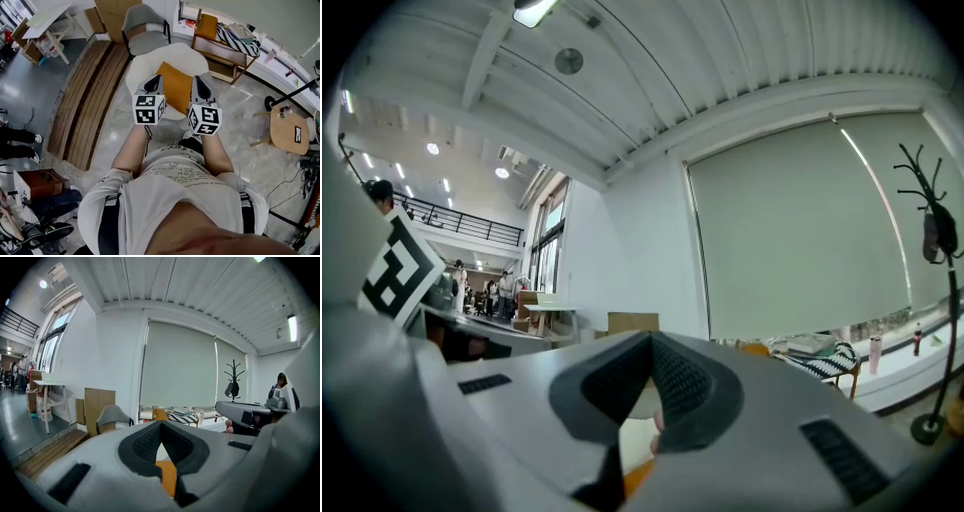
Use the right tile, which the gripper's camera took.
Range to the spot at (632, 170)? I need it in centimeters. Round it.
That's 194 centimeters.
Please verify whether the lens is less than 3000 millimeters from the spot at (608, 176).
yep
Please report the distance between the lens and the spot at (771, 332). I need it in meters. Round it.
0.92 meters, roughly.
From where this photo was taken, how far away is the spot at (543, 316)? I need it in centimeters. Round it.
The camera is 144 centimeters from the spot at (543, 316).
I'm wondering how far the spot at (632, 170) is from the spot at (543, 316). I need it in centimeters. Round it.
Around 201 centimeters, point to point.
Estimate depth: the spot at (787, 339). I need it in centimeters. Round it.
That's 83 centimeters.
